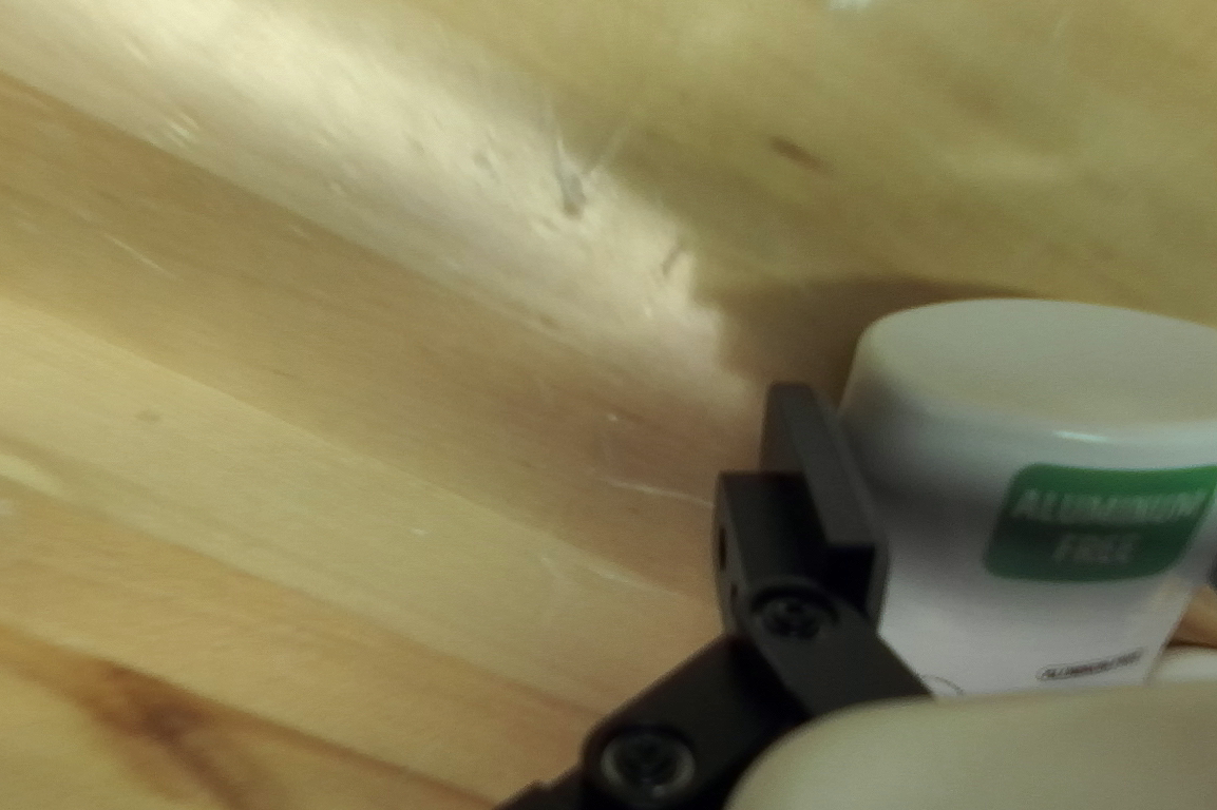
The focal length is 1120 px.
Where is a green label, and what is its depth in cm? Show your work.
Pixel: (1096, 522)
Edges: (997, 522), (1199, 523)
Apparent size = √((1199 - 997)² + (523 - 522)²) = 202 px
Actual size ≈ 2.5 cm
Distance = focal length × actual size / apparent size = 1120 × 2.5 / 202 = 13.9 cm
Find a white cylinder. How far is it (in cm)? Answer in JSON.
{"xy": [1067, 427], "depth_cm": 12.8}
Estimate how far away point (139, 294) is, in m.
0.175
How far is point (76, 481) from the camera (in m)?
0.197
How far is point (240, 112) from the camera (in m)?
0.158
